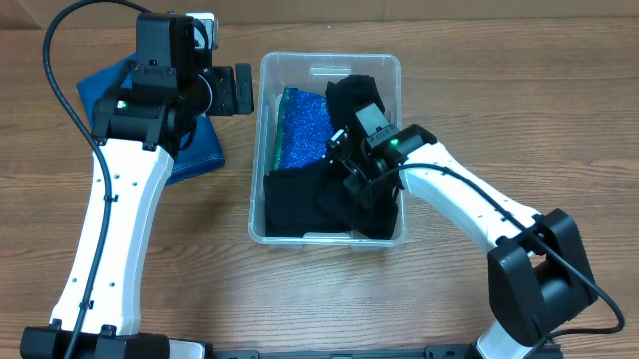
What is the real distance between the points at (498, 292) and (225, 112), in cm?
40.6
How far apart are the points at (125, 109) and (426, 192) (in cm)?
35.8
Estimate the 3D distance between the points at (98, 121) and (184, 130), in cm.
8.2
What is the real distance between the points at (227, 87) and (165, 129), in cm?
18.0
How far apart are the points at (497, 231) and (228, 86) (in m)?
0.38
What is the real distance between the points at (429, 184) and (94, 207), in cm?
36.6
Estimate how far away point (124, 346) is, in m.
0.38
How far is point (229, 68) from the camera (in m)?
0.60
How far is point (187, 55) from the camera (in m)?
0.51
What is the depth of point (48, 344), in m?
0.38
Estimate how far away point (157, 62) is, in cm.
48.3
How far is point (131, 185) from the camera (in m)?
0.42
